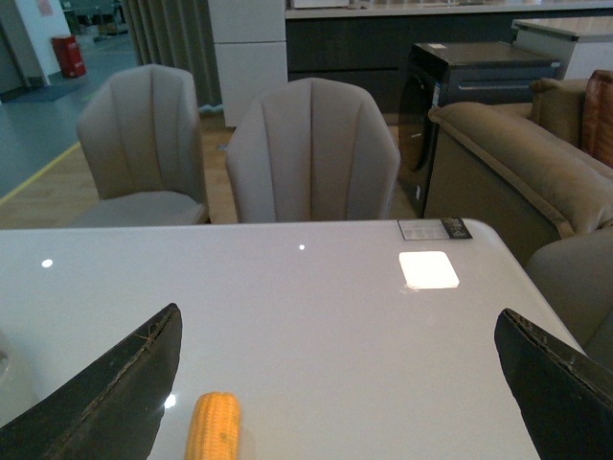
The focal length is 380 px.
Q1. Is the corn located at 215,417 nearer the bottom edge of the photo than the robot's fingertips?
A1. Yes

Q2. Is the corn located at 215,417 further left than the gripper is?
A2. Yes

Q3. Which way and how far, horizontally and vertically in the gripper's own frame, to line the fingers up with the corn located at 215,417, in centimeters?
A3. 9.9 cm to the left, 27.9 cm down

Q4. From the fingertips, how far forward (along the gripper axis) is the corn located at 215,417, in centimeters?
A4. 16.1 cm

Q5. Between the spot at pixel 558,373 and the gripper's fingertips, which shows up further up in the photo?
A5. The gripper's fingertips

